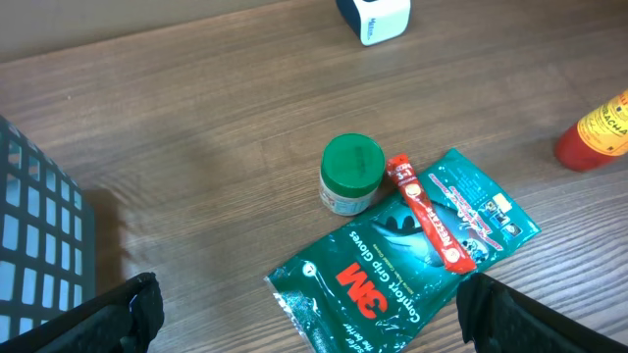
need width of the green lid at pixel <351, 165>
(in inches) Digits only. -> 2.5
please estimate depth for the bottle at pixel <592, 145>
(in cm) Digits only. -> 37.1
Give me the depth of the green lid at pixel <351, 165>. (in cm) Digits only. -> 32.5
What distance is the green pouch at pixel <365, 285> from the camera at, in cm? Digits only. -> 33.5
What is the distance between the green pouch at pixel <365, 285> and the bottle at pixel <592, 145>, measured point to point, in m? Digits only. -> 0.315
